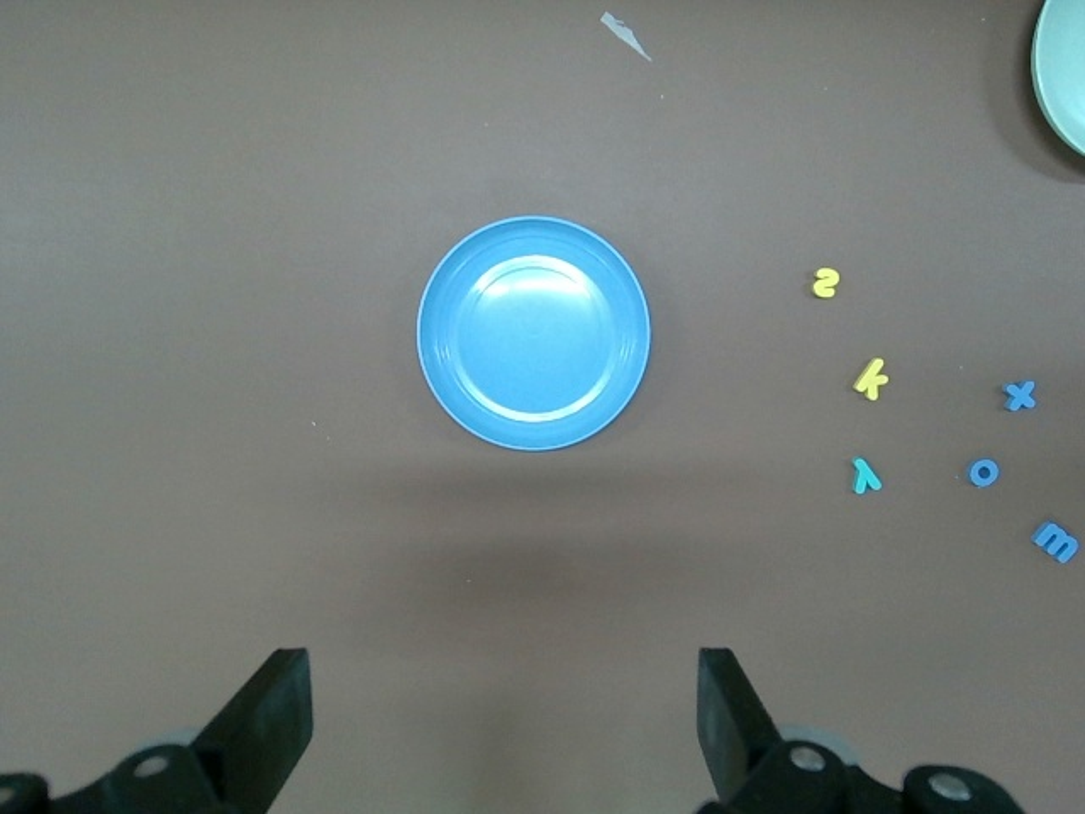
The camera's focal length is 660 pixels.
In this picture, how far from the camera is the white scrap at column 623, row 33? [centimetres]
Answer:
54 centimetres.
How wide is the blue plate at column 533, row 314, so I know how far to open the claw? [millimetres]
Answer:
196 millimetres.
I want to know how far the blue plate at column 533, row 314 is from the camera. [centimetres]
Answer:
57 centimetres.
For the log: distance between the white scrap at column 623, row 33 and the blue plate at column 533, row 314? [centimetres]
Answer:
24 centimetres.
